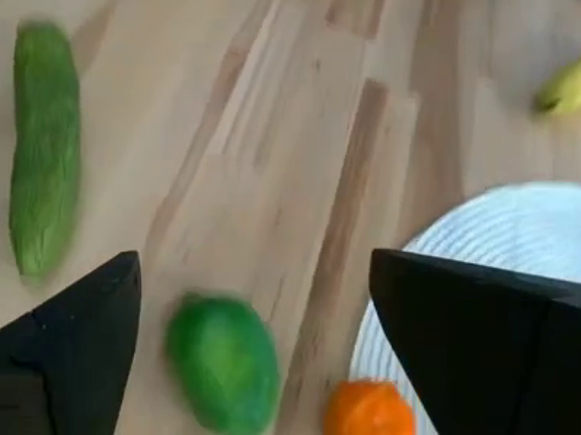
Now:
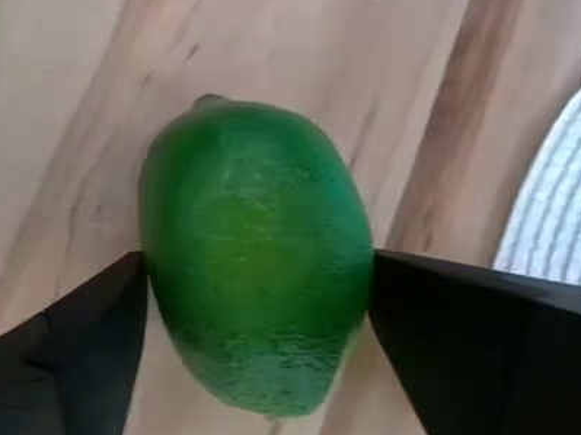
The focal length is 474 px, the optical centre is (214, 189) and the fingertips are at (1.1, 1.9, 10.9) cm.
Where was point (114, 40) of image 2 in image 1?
[145, 255]
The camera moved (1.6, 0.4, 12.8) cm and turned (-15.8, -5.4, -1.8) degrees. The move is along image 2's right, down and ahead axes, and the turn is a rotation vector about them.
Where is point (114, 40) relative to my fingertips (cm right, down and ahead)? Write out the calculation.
Match in image 1: (145, 255)
Lens distortion: small
Without the rotation = (145, 255) rotated by (15.8, 5.4, 1.8) degrees = (190, 122)
Disparity in y = 122 - 40 = 82 px
Pixels from centre = 122 - 189 = -67 px
Depth = (focal length * move down - pixels from centre * move ahead) / disparity = (474 * 0.4 - (-67) * 12.8) / 82 = (189.6 - (-857.6)) / 82 = 1047.2 / 82 = 12.8 cm
Right of the camera = (x - centre x) * depth / focal length = (114 - 214) * 12.8 / 474 = -2.7 cm
Down from the camera = (y - centre y) * depth / focal length = (40 - 189) * 12.8 / 474 = -4.0 cm
From the fingertips = (right, down, depth) - fingertips = (-2.7, -4.0, 12.8) - (1.1, 1.9, 10.9) = (-3.8, -5.9, 1.9) cm
If I closed now, would that point be between the fingertips? no
